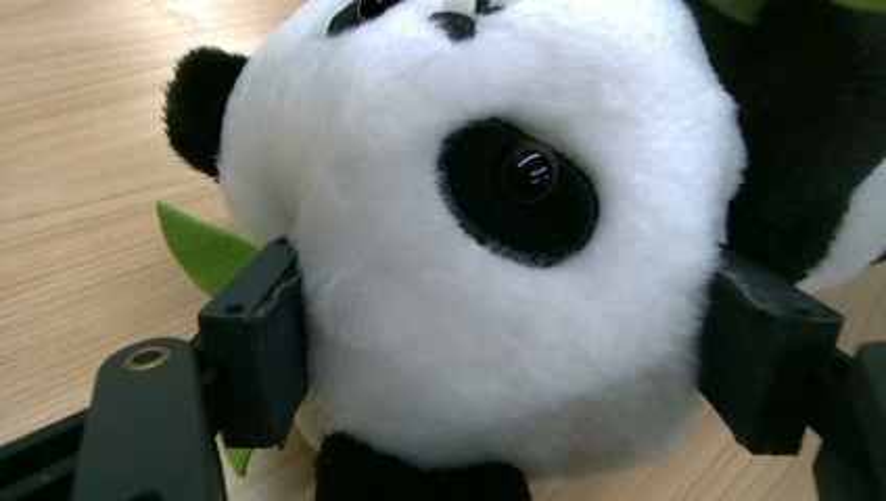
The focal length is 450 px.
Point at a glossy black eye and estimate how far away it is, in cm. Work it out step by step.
Pixel: (519, 193)
Edges: (441, 153), (590, 238)
Size in pixels = sqrt((590 - 441)^2 + (238 - 153)^2) = 172 px
Physical size: about 2.7 cm
Distance = focal length * physical size / size in pixels = 450 * 2.7 / 172 = 7.1 cm
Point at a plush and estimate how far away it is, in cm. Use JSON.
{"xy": [490, 151], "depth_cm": 7.2}
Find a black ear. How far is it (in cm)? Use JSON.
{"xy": [207, 69], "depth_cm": 9.9}
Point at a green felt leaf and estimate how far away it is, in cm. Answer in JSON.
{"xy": [210, 251], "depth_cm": 12.4}
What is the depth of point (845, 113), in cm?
8.1
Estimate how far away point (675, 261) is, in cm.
7.2
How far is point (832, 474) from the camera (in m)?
0.060
